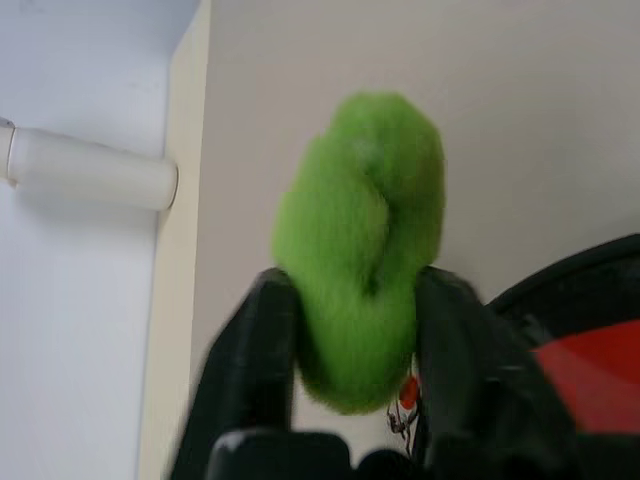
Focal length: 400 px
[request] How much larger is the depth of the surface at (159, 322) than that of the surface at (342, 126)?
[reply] 0.451 m.
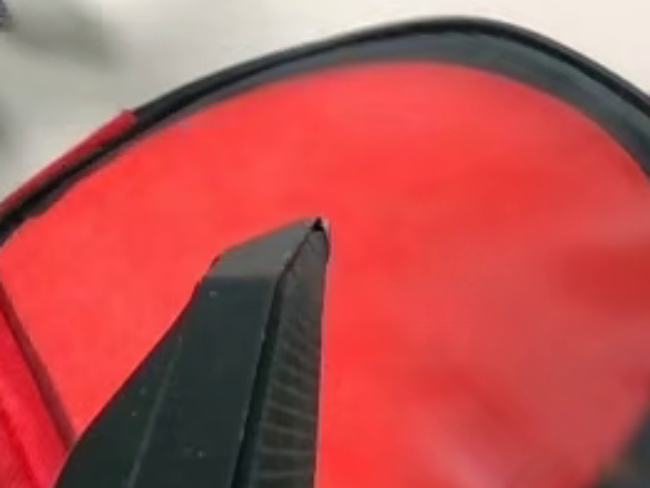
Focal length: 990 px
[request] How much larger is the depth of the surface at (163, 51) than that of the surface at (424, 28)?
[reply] 0.048 m.
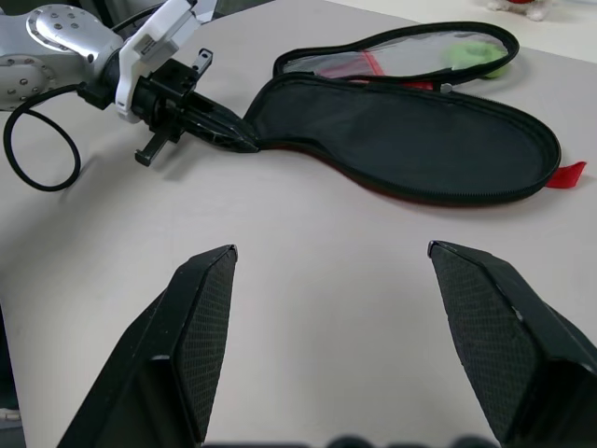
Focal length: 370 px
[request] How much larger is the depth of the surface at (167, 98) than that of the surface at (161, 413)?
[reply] 0.252 m.
